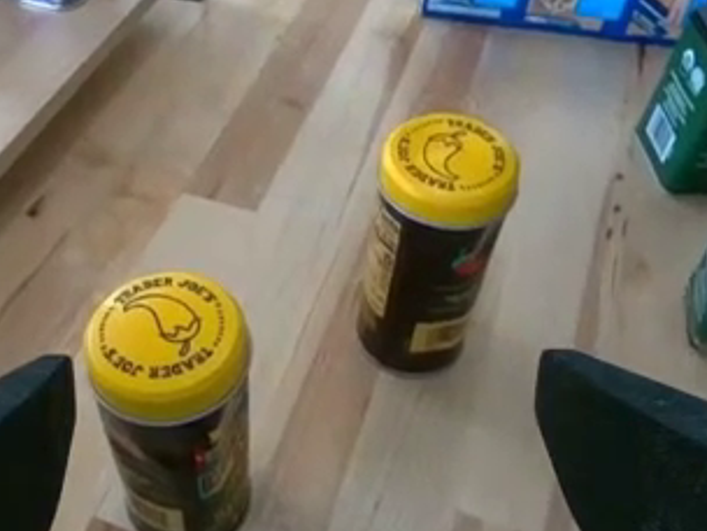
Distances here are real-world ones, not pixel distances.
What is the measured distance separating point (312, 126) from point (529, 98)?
140mm

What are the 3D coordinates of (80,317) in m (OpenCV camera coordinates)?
(-0.131, 0.025, 0.346)

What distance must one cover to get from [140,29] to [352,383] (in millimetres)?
324

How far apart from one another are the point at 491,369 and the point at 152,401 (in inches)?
7.46

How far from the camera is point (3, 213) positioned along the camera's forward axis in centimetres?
38.7

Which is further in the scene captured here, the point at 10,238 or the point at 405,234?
the point at 10,238

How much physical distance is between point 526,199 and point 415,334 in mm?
144

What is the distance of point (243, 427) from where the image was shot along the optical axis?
0.798 ft

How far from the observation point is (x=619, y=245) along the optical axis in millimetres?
414

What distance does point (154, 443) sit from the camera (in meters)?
0.216

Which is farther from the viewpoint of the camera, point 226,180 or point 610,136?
point 610,136

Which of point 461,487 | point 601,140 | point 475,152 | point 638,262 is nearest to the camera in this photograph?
point 475,152

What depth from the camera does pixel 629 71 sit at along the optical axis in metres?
0.527

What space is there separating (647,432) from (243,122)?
0.397m

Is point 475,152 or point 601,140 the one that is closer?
point 475,152

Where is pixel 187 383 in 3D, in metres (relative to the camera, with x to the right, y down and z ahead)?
(-0.046, 0.032, 0.204)

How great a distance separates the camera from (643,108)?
498 mm

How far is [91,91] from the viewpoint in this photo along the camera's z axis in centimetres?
46.6

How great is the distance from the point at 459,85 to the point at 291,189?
0.488 ft

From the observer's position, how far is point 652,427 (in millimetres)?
87

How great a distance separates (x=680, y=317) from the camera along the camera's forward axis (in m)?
0.385

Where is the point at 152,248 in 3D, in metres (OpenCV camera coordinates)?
(-0.105, -0.009, 0.381)

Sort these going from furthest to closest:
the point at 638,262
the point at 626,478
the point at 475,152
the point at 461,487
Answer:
the point at 638,262 → the point at 461,487 → the point at 475,152 → the point at 626,478
